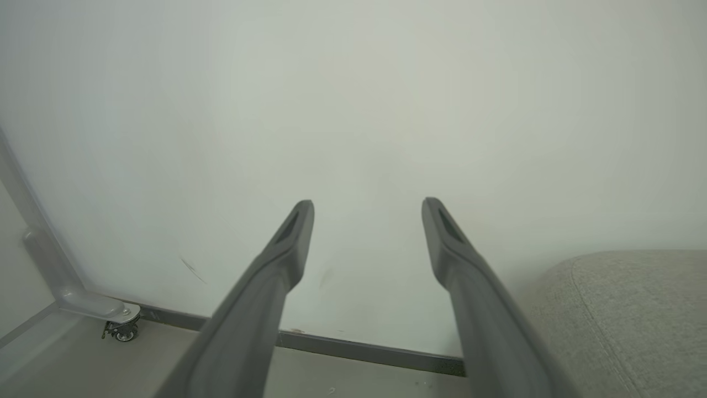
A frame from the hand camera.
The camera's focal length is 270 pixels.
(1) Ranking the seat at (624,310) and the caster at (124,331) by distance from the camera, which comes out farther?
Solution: the caster
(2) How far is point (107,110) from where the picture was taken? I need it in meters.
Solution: 0.38 m
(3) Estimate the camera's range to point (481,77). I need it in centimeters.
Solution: 26 cm
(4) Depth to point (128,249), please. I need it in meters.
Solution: 0.52 m
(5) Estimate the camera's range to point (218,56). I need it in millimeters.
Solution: 315 mm
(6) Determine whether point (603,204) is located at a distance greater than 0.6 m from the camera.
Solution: no
